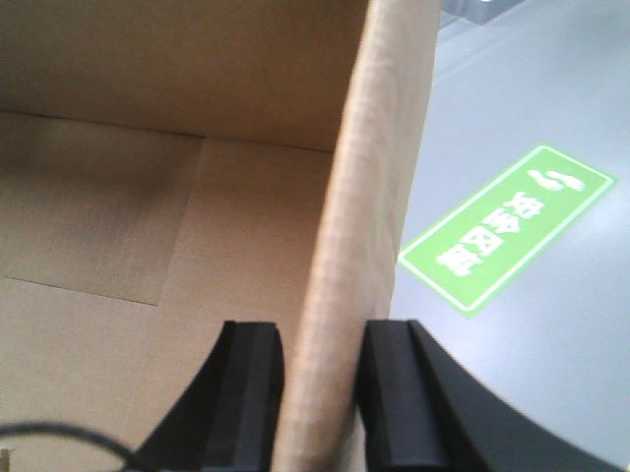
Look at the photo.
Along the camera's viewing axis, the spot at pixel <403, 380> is 3.5 in out.
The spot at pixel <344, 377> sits 3.7 in from the camera.
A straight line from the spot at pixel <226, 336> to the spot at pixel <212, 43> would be 7.3 in long.
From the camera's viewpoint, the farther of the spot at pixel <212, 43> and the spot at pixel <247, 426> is the spot at pixel <212, 43>.
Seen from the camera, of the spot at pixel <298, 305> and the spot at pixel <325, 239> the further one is the spot at pixel <298, 305>.
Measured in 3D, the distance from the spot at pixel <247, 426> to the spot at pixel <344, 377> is 0.9 in.
